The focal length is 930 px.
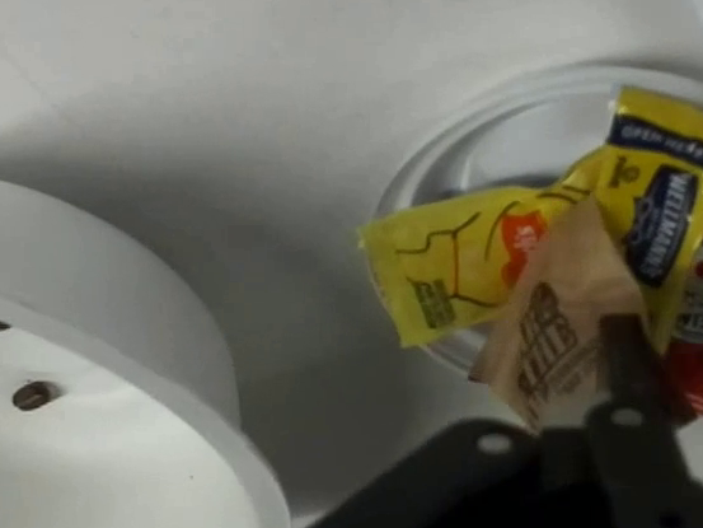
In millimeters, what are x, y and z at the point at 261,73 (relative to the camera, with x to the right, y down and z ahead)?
(-17, -38, 189)

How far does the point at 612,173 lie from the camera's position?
0.579 ft

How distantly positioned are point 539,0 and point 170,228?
0.338 feet

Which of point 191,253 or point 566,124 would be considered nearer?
point 566,124

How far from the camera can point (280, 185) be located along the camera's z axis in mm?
210

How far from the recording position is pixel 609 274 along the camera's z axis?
0.592 ft

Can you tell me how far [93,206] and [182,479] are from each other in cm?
8.7

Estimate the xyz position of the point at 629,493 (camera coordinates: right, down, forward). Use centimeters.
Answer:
(3.0, 2.5, 9.9)

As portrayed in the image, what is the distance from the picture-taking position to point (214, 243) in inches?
8.93

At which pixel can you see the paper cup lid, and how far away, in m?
(434,155), 0.193 m

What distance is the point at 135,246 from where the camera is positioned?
21.4 cm

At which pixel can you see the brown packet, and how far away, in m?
[566, 302], 0.187 m

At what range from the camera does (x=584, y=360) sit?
186 mm

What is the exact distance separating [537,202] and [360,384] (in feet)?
0.304

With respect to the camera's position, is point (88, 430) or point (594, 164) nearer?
point (594, 164)

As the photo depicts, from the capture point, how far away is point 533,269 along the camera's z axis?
0.630ft

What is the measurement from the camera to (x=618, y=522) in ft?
0.309
